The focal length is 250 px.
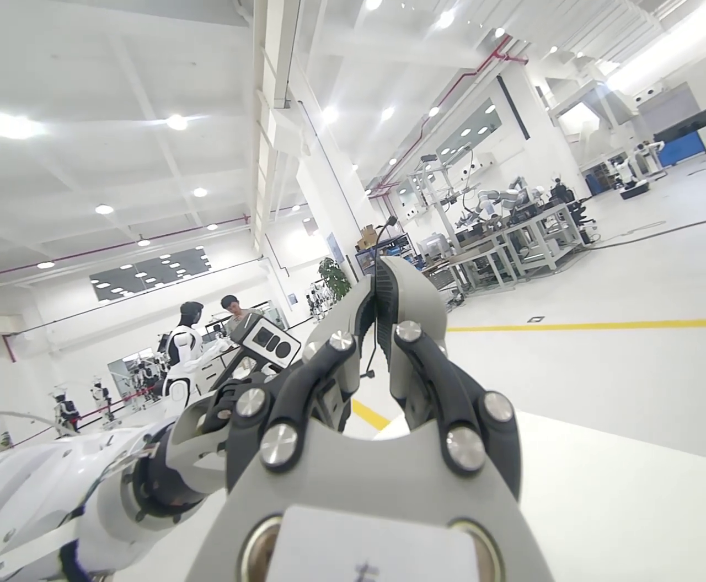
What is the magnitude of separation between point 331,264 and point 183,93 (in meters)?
5.350

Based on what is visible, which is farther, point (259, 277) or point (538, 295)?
point (259, 277)

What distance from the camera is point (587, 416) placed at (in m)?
1.173

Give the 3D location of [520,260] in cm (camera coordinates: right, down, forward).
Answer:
(232.0, -18.3, 387.4)

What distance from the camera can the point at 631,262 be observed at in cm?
266.4

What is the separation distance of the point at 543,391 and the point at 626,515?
1472 millimetres

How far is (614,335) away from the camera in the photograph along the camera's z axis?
5.405 ft

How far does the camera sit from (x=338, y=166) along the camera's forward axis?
6146mm

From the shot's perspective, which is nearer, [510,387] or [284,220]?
[510,387]

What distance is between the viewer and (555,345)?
71.45 inches

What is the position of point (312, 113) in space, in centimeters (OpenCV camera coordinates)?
(-155.7, -401.4, 617.2)

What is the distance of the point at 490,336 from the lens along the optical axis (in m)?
2.418

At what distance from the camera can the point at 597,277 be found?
2670 mm

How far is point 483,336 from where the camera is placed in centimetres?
248.0

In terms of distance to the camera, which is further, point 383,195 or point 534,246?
point 383,195

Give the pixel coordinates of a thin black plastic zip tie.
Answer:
(391, 220)

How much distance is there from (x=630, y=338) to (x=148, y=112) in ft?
30.247

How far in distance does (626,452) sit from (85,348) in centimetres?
956.0
